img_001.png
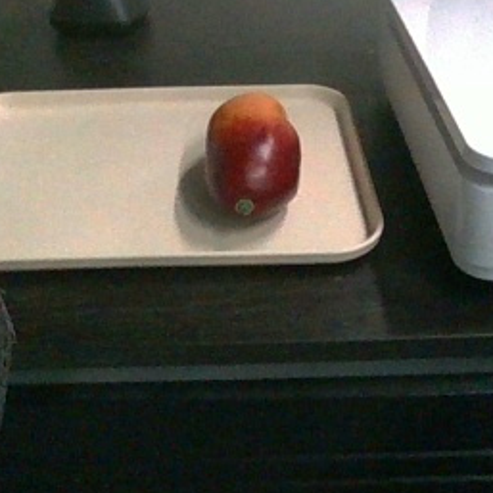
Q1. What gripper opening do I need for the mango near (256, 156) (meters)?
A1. It's about 0.057 m across.

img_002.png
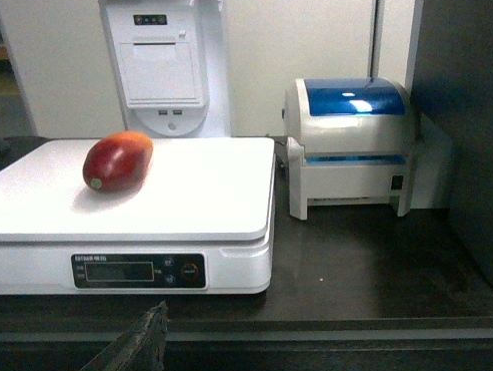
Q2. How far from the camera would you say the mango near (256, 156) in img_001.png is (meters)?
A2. 0.455 m, roughly.

